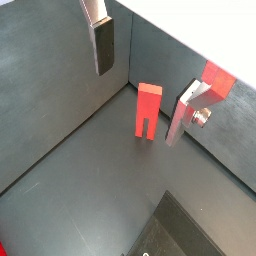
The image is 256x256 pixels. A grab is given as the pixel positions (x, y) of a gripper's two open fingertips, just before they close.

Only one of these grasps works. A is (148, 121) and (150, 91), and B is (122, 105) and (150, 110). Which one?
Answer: A

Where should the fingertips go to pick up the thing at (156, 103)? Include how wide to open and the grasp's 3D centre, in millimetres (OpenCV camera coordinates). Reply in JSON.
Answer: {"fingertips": [[134, 102], [162, 108]], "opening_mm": 52, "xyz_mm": [42, -32, 286]}

